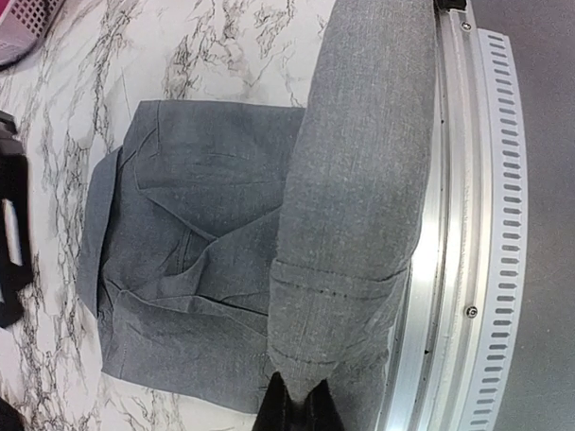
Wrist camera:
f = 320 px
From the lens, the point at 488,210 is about 9.1 in away.
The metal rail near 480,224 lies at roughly 9.1 in from the camera.
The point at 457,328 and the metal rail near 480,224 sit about 3.5 in from each other.
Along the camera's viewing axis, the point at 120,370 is 10.5 in out.
